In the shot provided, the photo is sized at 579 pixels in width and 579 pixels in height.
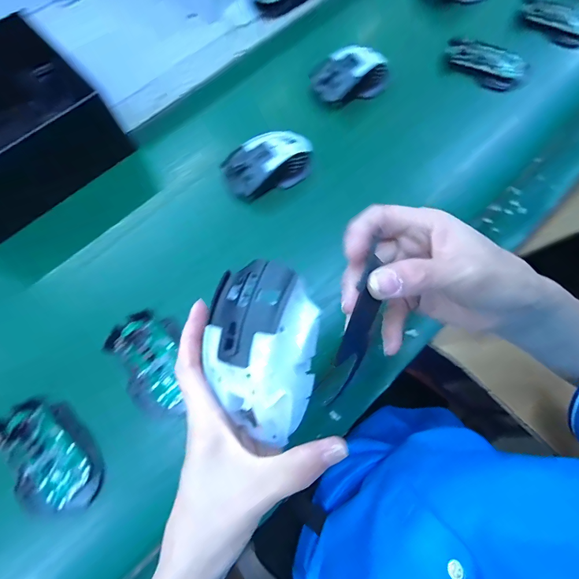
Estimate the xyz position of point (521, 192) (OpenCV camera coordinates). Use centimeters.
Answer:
(28.9, -12.0, 40.5)

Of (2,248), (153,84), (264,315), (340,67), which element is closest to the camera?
(264,315)

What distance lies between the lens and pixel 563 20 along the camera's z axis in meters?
0.475

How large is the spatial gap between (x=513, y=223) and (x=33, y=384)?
2.911 ft

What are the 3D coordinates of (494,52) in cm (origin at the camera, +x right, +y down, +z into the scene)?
(29.1, -33.6, 46.2)

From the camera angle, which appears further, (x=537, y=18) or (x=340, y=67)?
(x=537, y=18)

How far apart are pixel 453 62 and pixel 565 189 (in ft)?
0.771

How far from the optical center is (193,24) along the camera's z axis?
1.639 feet

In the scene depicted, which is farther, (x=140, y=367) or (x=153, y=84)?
(x=153, y=84)

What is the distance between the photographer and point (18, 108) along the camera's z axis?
47.6 cm

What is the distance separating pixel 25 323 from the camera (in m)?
0.651

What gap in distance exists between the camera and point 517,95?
44.6 centimetres

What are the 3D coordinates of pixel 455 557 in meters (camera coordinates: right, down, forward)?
(0.099, 0.160, 0.194)

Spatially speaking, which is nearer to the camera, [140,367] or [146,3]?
[140,367]

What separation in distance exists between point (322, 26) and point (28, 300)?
0.740 m

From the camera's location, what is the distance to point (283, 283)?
7.58 inches

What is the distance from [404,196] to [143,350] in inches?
18.29

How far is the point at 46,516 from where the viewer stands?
30.6 centimetres

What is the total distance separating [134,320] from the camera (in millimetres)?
352

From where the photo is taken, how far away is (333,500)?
37.8 cm

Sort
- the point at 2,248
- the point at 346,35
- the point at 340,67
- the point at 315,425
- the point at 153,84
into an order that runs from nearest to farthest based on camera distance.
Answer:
the point at 315,425 → the point at 340,67 → the point at 153,84 → the point at 346,35 → the point at 2,248

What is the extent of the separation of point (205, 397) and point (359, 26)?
611 millimetres

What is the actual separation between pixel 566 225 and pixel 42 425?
72.5 centimetres
